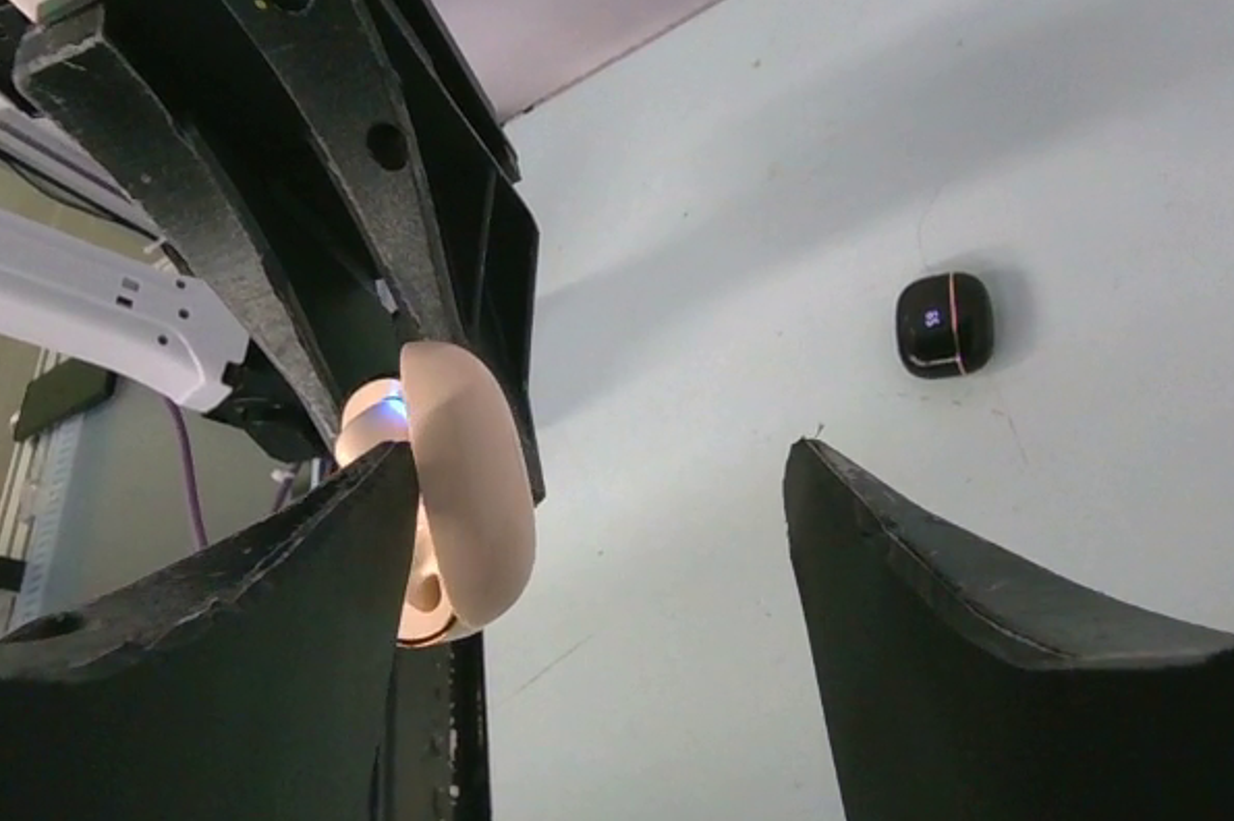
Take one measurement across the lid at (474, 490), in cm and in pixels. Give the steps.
Physical size ≈ 5.2 cm
Edge pixels: (443, 344), (501, 614)
Size in pixels = √((501 − 443)² + (614 − 344)²) = 276 px
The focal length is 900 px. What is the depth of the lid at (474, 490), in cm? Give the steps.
Depth = focal length × physical size ÷ size in pixels = 900 × 5.2 ÷ 276 = 17.0 cm
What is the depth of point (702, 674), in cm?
44.0
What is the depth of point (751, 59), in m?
0.603
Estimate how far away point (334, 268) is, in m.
0.214
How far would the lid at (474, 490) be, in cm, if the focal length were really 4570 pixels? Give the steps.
Depth = focal length × physical size ÷ size in pixels = 4570 × 5.2 ÷ 276 = 86.1 cm
